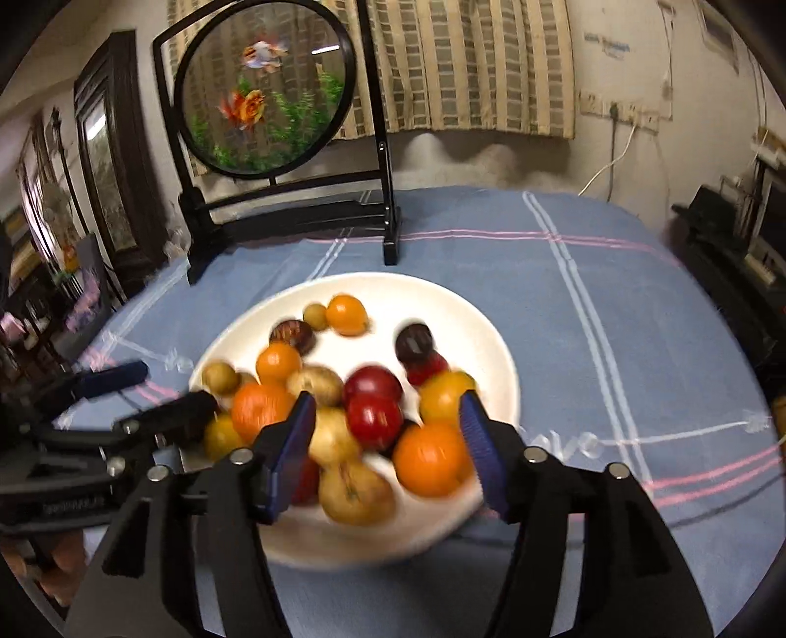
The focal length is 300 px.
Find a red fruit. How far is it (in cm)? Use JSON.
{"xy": [375, 419], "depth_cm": 15.3}
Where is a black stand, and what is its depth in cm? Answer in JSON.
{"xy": [211, 238], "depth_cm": 46.0}
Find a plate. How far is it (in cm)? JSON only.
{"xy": [304, 539], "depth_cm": 13.6}
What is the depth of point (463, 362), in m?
0.228
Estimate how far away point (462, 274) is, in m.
0.330
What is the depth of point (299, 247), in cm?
44.3
